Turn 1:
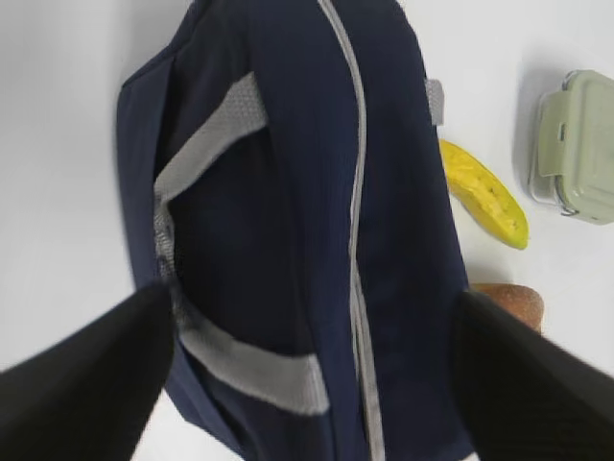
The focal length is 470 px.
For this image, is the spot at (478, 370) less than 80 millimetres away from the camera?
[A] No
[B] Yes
[A]
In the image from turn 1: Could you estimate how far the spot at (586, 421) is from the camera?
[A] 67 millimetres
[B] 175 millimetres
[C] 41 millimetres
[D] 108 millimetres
[A]
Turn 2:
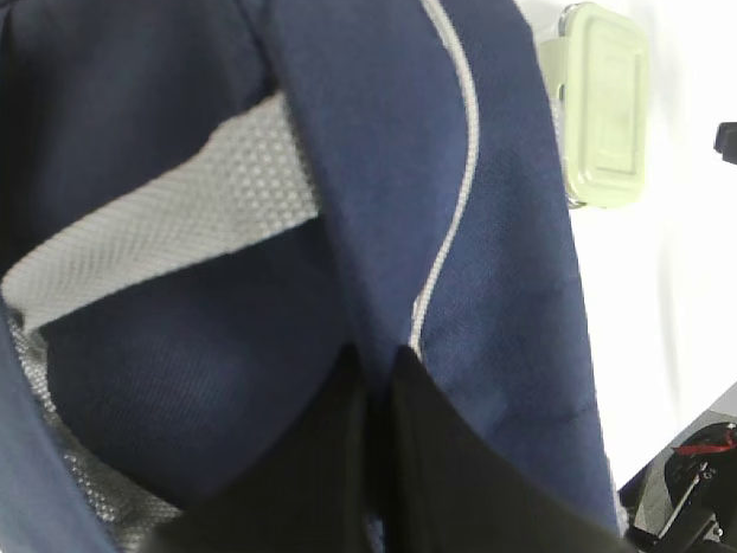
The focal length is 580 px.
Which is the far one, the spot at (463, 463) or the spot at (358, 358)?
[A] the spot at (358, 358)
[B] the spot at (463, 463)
[A]
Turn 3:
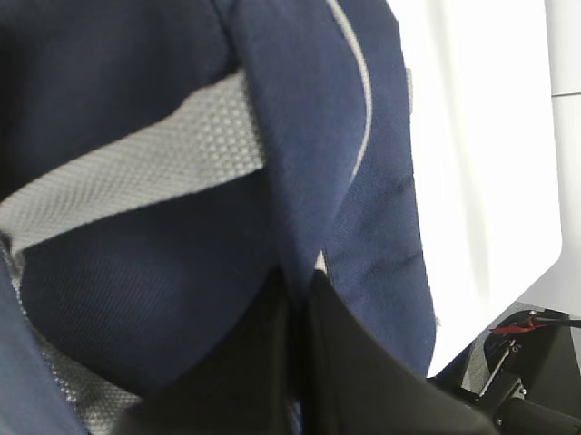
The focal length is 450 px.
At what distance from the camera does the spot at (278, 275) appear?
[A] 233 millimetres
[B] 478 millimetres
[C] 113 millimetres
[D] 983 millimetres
[C]
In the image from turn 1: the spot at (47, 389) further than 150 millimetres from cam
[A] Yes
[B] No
[B]
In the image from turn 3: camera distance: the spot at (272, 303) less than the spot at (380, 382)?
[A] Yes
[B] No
[B]
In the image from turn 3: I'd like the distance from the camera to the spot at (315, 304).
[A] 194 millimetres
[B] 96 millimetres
[B]
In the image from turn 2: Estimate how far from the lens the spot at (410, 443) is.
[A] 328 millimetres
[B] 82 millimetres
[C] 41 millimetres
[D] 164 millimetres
[B]
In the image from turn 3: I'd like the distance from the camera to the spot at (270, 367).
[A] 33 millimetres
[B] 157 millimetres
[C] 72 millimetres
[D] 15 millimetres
[C]
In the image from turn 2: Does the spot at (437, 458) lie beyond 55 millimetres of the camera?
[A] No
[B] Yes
[B]
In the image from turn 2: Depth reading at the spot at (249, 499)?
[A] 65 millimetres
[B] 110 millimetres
[A]
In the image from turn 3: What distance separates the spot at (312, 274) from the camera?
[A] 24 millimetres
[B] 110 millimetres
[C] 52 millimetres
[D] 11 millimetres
[B]
